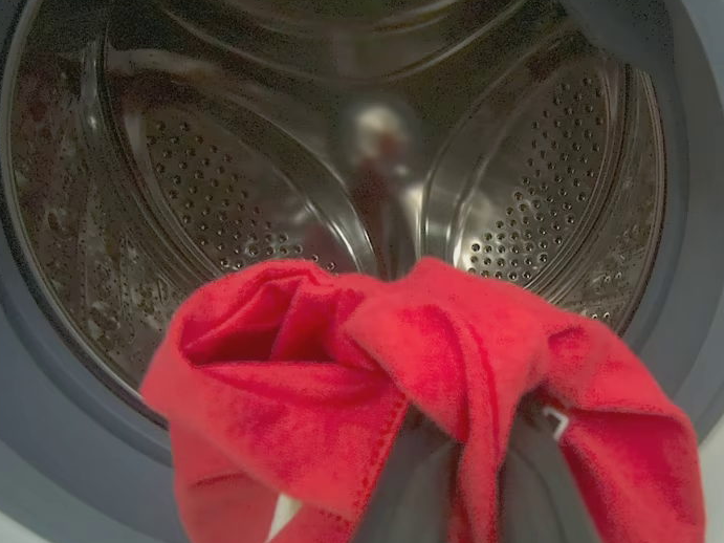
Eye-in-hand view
camera-to-point (111, 503) distance ... 9.9 inches
camera depth of point (34, 528) ... 9.7 inches
range to point (78, 511) ... 9.6 inches
